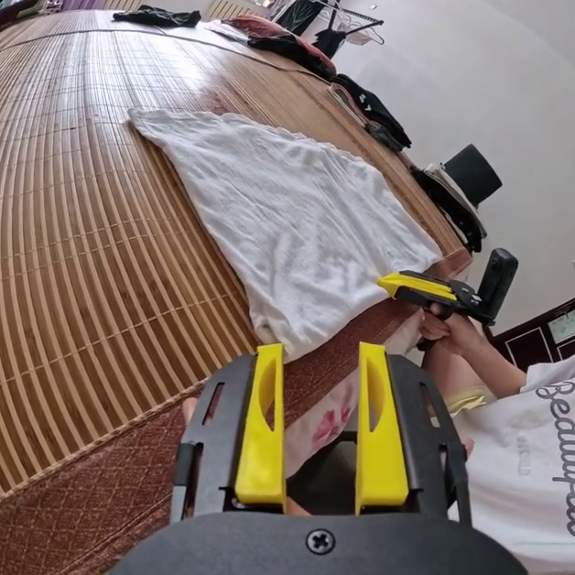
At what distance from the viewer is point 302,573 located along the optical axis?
0.029 metres

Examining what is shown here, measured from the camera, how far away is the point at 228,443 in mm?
69

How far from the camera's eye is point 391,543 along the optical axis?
32mm

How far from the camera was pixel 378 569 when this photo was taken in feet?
0.091

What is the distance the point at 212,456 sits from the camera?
0.065 m

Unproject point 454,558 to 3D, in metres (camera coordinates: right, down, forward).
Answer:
(0.033, 0.053, 0.025)

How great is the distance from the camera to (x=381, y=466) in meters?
0.058

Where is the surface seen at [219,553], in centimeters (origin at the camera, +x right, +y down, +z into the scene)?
(-1.6, 5.2, 3.4)

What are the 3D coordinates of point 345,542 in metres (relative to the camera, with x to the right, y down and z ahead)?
(0.010, 0.050, 0.034)

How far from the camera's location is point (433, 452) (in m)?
0.059

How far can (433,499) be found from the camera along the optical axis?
4.5 cm

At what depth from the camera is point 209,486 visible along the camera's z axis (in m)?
0.056
